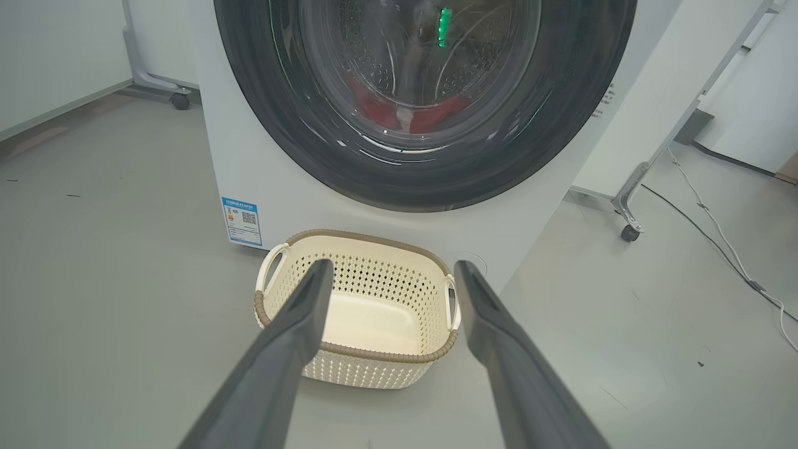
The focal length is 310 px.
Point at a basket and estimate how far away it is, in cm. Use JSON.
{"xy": [391, 323], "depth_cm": 60.0}
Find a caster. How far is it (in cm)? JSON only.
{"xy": [178, 100], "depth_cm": 105.7}
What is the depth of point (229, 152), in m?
0.493
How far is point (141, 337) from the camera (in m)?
0.471
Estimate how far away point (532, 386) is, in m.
0.060
